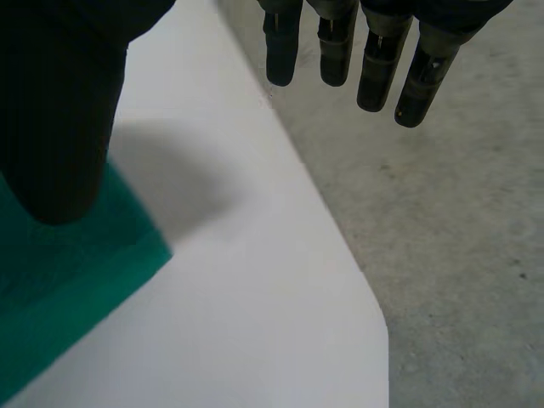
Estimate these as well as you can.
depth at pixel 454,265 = 511 millimetres
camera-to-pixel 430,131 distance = 467 millimetres
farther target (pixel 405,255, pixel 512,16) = pixel 405,255
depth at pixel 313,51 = 483 millimetres
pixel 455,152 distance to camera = 464 millimetres
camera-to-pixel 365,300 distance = 521 millimetres
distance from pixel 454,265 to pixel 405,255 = 71 millimetres
